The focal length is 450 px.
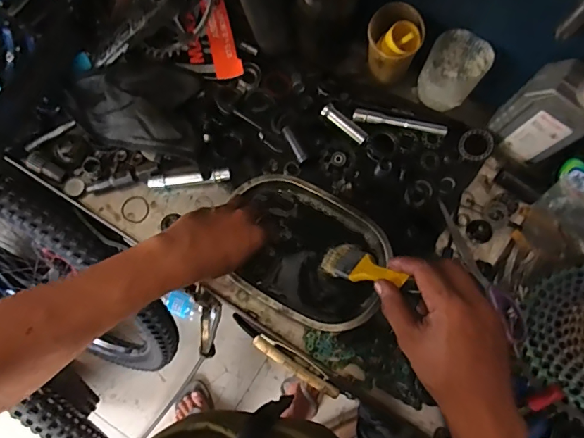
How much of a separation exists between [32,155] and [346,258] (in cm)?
42.5

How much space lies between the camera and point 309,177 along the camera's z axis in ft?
1.975

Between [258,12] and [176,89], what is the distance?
14.8cm

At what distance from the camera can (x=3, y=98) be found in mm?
477

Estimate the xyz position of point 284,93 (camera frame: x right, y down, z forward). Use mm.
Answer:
(-11, -175, 622)

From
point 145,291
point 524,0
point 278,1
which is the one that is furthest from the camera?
point 278,1

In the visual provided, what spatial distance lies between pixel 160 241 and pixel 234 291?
0.170 m

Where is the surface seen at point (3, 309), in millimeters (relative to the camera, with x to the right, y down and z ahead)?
(-232, 73, 355)

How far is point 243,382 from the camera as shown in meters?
1.334

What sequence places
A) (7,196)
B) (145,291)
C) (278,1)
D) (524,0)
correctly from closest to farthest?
1. (145,291)
2. (524,0)
3. (278,1)
4. (7,196)

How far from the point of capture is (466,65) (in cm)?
58.5

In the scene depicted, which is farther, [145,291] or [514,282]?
[514,282]

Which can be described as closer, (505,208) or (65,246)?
(505,208)

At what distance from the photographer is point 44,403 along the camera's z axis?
765 millimetres

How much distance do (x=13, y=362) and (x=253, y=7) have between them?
0.449m

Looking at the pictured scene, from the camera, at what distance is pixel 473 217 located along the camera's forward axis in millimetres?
592

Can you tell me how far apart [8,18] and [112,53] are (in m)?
0.116

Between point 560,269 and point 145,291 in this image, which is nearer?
point 145,291

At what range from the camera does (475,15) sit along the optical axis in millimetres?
519

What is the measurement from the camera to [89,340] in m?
0.381

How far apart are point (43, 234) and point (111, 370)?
0.692 metres

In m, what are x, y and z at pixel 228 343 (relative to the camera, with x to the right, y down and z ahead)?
(-0.193, 0.379, 1.351)

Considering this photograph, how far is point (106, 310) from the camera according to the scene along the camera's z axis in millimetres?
381
